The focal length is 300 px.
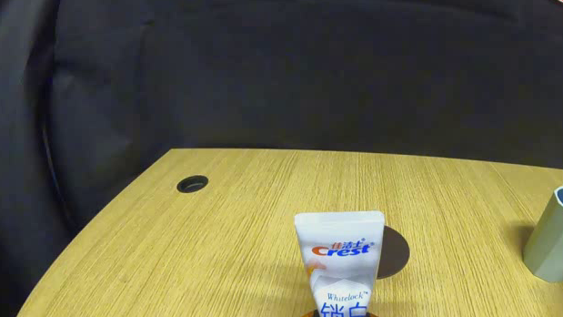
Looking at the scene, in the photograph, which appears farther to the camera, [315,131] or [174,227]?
[315,131]

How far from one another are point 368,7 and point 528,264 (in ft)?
1.491

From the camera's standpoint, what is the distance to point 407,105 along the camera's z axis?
449mm

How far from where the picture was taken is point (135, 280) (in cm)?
28.6

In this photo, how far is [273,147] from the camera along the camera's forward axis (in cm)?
55.6

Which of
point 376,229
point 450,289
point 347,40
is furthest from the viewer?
point 347,40

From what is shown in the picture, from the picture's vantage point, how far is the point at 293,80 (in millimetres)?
472

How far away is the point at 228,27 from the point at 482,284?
1.782ft

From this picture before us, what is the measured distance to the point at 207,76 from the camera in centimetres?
49.7

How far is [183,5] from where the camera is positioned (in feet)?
1.397

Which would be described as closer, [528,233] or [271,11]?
[528,233]

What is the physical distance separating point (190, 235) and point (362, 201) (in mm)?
238

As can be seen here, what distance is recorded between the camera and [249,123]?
538 millimetres

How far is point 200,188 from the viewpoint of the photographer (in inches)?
18.04

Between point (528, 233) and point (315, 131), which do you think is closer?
point (528, 233)

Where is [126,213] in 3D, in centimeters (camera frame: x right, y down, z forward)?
(-25.7, 8.8, 42.0)

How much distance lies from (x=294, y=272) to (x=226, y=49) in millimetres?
405

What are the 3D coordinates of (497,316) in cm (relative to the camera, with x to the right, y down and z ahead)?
(20.1, 16.7, 18.0)

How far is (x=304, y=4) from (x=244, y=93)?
0.660 feet

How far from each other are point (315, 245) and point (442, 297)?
0.207 meters

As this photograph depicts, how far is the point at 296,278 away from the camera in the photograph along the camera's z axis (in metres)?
0.272

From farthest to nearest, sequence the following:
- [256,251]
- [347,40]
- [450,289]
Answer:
[347,40], [256,251], [450,289]

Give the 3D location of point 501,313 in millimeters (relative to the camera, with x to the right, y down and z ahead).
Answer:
(208, 167, 181)
